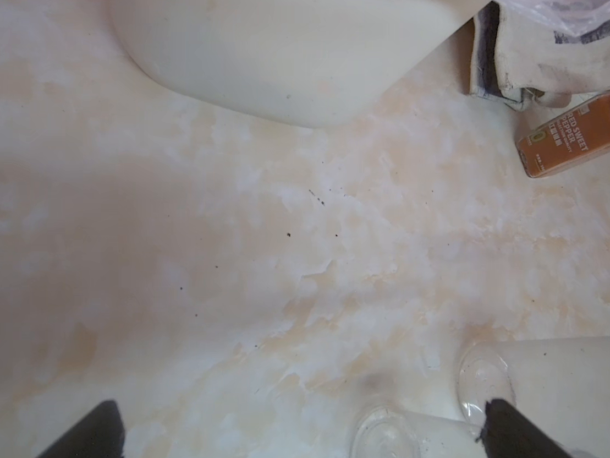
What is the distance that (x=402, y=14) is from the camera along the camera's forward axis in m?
0.16

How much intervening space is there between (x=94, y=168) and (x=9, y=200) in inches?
1.58

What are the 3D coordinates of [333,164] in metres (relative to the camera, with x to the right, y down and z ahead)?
(0.021, -0.046, 0.271)

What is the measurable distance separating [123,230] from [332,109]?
0.464 ft

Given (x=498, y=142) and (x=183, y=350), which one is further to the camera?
(x=498, y=142)

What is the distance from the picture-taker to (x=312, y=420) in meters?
0.22

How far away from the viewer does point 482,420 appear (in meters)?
0.27

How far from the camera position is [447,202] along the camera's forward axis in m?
0.31

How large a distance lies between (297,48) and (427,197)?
0.571 feet

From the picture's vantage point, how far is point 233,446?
0.20 m

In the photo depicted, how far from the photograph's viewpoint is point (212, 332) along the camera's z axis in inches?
8.12

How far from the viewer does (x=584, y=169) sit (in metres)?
0.43

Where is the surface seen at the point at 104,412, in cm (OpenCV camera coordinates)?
(-4.8, 4.1, 9.1)

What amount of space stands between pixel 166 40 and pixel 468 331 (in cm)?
27.5

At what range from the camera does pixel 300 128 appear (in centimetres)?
26.6

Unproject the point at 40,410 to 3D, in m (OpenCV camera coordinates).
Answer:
(-0.117, 0.075, 0.167)

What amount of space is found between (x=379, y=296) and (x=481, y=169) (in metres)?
0.17

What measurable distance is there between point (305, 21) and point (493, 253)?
252mm

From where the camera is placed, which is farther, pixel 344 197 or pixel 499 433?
pixel 344 197

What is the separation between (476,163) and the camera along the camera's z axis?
1.127ft

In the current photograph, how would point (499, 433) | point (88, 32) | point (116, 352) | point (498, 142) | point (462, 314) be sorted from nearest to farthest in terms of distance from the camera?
point (499, 433), point (116, 352), point (88, 32), point (462, 314), point (498, 142)

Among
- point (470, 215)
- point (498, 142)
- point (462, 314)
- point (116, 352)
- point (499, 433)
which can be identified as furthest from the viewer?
point (498, 142)

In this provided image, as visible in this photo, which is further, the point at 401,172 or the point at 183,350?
the point at 401,172
